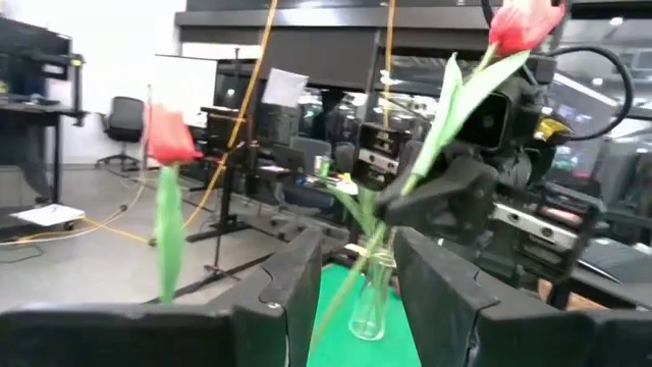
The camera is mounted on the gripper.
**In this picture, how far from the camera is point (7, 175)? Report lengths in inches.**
I'd say 99.3 inches.

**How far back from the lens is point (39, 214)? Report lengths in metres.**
Roughly 2.450 metres.

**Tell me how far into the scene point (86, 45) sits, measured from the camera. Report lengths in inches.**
Close to 146.4 inches.

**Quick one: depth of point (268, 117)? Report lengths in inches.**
Somewhere near 148.9 inches.

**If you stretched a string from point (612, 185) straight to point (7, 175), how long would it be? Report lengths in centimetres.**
Straight line: 517.7 centimetres.

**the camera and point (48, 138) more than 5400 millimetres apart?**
nope

